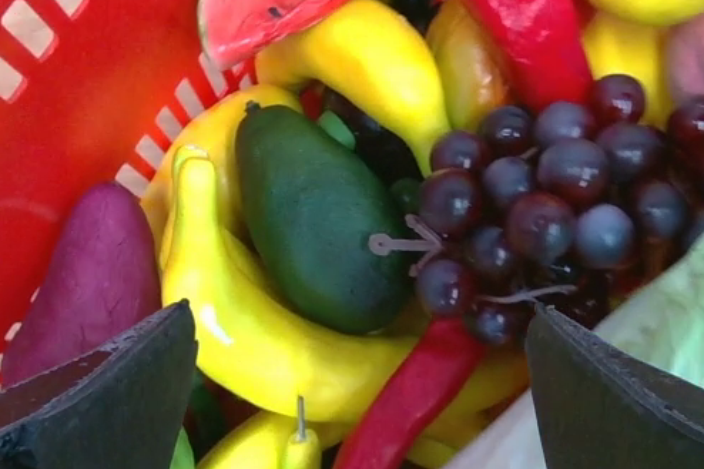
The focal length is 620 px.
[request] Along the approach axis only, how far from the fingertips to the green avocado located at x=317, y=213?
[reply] Around 7.1 centimetres
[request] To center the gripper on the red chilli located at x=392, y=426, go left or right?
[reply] Right
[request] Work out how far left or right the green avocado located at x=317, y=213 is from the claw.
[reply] 1.7 centimetres to the left
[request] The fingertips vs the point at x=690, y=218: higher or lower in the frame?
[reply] Lower
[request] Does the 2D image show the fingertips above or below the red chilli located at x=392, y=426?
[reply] Above
